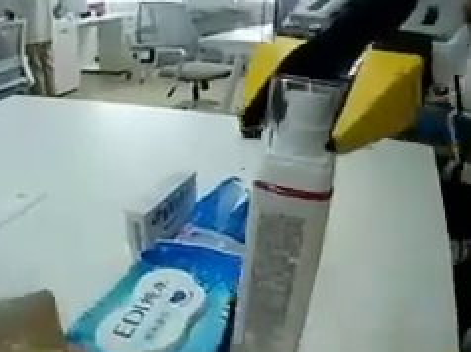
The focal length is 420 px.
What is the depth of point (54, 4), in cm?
294.4
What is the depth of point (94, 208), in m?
0.543
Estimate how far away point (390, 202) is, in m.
0.597
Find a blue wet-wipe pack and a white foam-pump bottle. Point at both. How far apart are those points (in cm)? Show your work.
Blue wet-wipe pack: pixel (163, 321), depth ≈ 31.2 cm
White foam-pump bottle: pixel (291, 198), depth ≈ 14.7 cm
Gap across the image ≈ 13.9 cm
Depth gap = 31.2 − 14.7 = 16.5 cm
Straight-line distance = √(gap across the image² + depth gap²) = √(13.9² + 16.5²) = 21.6 cm
